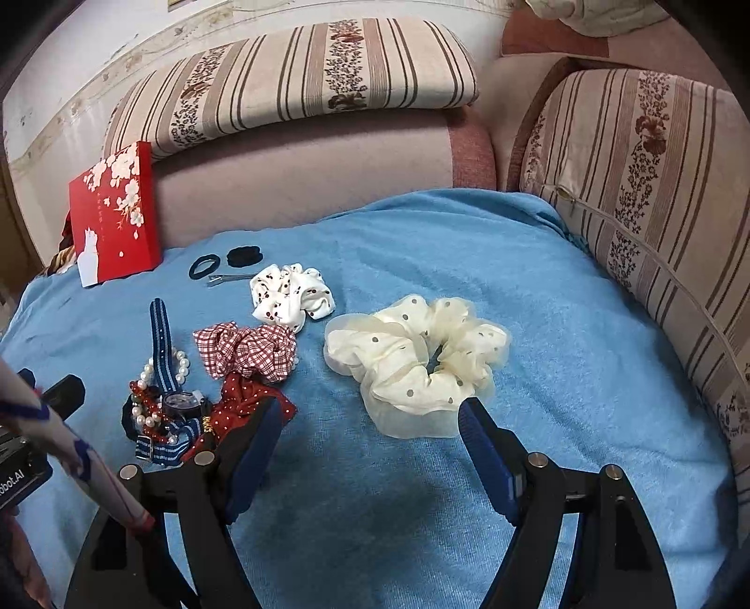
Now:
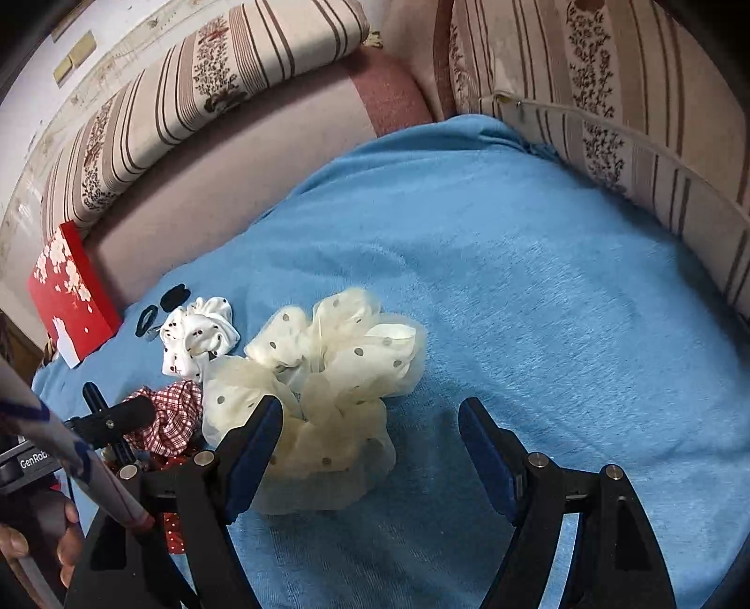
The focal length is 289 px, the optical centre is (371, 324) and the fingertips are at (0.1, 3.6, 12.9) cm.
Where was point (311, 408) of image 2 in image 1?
[443, 363]
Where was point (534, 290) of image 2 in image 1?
[563, 333]
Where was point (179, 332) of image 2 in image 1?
[275, 286]
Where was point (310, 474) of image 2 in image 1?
[434, 410]
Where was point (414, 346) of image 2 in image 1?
[506, 342]
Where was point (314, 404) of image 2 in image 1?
[449, 360]
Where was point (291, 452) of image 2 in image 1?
[427, 388]
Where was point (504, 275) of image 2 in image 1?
[547, 319]
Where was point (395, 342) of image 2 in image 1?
[497, 335]
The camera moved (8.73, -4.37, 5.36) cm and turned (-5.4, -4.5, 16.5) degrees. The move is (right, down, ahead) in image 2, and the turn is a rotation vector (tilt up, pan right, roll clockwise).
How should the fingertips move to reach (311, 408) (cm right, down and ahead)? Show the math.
Same point in image 1: (443, 363)
Lens distortion: small
With the camera's turn undone = (443, 363) rotated by (5.4, 4.5, -16.5) degrees = (471, 311)
Parallax in x = 471 - 311 = 160 px
Pixels from centre = 471 - 371 = 100 px
Depth = (focal length · move right - pixels from centre · move ahead) / parallax = (289 · 8.73 - 100 · 5.36) / 160 = (2522.97 - 536) / 160 = 1986.97 / 160 = 12.4 cm
Right of the camera ≈ -2.7 cm
Down from the camera ≈ 3.8 cm
From the fingertips = (right, down, depth) - fingertips = (-2.7, 3.8, 12.4) - (0.1, 3.6, 12.9) = (-2.8, 0.2, -0.5) cm
Would the fingertips close on that exact spot? maybe
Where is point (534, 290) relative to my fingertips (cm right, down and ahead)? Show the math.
Same point in image 1: (563, 333)
Lens distortion: too large to triangulate
Depth ≈ 14.8 cm
Right of the camera ≈ 9.5 cm
Down from the camera ≈ -1.9 cm
From the fingertips = (right, down, depth) - fingertips = (9.5, -1.9, 14.8) - (0.1, 3.6, 12.9) = (9.4, -5.5, 1.9) cm
Would the fingertips close on that exact spot? no
